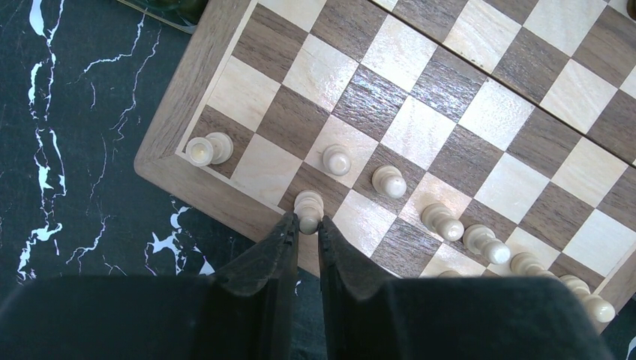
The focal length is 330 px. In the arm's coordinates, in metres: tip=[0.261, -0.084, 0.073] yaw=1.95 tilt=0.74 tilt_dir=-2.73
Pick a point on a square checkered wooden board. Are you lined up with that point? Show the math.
Square checkered wooden board: at (332, 76)
Spot straight below the gripper: (307, 219)
Error right in the image: about 0.012 m
Error up in the image: about 0.071 m
Image right, in the arm's axes = (cos(yaw), sin(yaw)) = (cos(1.95), sin(1.95)) = (-0.370, 0.929)
Image up, in the arm's axes = (-sin(yaw), cos(yaw)) = (-0.929, -0.370)
Move = error right * image right + error up * image up = 0.012 * (-0.370, 0.929) + 0.071 * (-0.929, -0.370) = (-0.070, -0.015) m
Goal = tip + move = (0.261, -0.084) + (-0.070, -0.015) = (0.191, -0.099) m
Length of the move = sqrt((-0.070)^2 + (-0.015)^2) = 0.072 m
Lined up (within 0.02 m)? 0.072 >= 0.02, so no
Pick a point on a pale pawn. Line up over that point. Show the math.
Pale pawn: at (440, 221)
Spot straight below the gripper: (307, 219)
Error right in the image: about 0.067 m
Error up in the image: about -0.003 m
Image right, in the arm's axes = (cos(yaw), sin(yaw)) = (cos(1.95), sin(1.95)) = (-0.370, 0.929)
Image up, in the arm's axes = (-sin(yaw), cos(yaw)) = (-0.929, -0.370)
Move = error right * image right + error up * image up = 0.067 * (-0.370, 0.929) + (-0.003) * (-0.929, -0.370) = (-0.022, 0.063) m
Goal = tip + move = (0.261, -0.084) + (-0.022, 0.063) = (0.239, -0.021) m
Length of the move = sqrt((-0.022)^2 + 0.063^2) = 0.067 m
Already lined up (within 0.02 m)? 0.067 >= 0.02, so no
